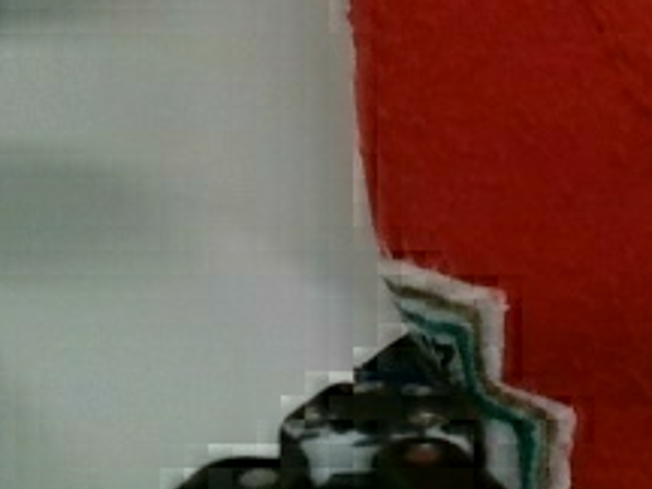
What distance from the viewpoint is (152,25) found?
0.20 metres

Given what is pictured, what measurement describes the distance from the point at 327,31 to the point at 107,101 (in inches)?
1.91

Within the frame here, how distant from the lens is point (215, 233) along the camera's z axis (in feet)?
0.65

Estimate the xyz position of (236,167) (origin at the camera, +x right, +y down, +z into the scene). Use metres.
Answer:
(-0.019, -0.016, 0.198)

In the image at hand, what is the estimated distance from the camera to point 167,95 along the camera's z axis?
199 mm

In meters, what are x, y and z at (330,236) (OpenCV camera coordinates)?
(0.001, -0.002, 0.196)

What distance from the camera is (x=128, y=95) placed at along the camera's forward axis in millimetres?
200

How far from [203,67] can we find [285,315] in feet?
0.18

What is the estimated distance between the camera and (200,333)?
0.653ft

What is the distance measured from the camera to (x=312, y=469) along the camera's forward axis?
0.375 feet

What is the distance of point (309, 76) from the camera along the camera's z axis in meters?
0.20

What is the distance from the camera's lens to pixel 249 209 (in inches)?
7.79

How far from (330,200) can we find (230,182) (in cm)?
2.1

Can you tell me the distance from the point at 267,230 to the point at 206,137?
0.077ft

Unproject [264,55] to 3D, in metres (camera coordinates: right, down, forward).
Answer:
(-0.013, -0.040, 0.197)

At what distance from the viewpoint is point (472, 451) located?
0.380ft

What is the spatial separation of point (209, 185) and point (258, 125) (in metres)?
0.02
